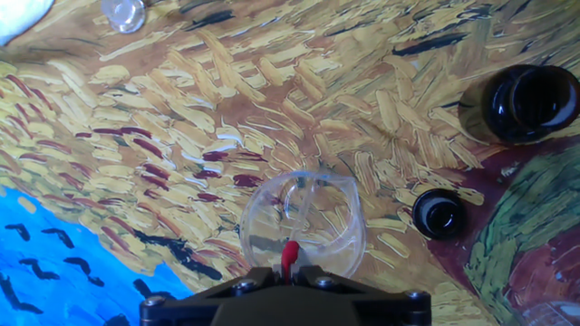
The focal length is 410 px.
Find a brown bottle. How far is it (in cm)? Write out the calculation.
Position in the image: (520, 105)
Edges: (519, 65), (519, 143)
Size in pixels = 143 - 65 = 78 px
Physical size ~ 5.4 cm
Distance = focal length * physical size / size in pixels = 410 * 5.4 / 78 = 28.4 cm
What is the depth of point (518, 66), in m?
0.281
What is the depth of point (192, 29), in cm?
38.8
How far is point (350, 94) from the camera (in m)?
0.372
